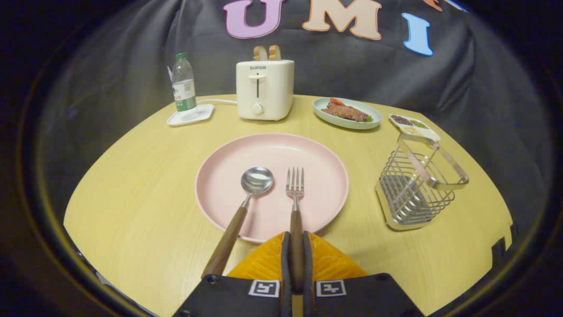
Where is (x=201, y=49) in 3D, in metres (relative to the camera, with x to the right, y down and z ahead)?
(-0.404, -0.598, 0.606)

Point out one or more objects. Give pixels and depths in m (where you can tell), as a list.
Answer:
- spoon (245, 201): 0.186 m
- fork (296, 209): 0.173 m
- table (131, 206)
- pink plate (322, 201): 0.206 m
- wire cutlery holder (418, 188)

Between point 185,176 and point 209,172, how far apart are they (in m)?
0.06

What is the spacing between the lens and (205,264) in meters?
0.14

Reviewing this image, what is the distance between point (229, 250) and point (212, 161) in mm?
162

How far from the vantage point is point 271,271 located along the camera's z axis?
3.11 inches

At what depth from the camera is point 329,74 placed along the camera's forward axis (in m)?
0.66

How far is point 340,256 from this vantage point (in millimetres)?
89

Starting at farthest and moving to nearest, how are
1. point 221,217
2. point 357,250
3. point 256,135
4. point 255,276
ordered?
point 256,135 → point 221,217 → point 357,250 → point 255,276

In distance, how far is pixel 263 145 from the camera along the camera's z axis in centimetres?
30.3

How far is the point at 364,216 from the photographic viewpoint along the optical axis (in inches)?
7.43

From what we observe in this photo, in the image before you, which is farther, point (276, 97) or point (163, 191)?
point (276, 97)

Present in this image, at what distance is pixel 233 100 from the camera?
1.858ft

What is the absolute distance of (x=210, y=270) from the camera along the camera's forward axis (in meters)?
0.09

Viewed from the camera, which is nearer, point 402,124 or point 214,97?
point 402,124

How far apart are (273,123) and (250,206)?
0.26 metres

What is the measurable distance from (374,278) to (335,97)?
0.80 meters

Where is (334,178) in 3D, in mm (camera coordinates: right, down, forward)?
(74, 32, 235)
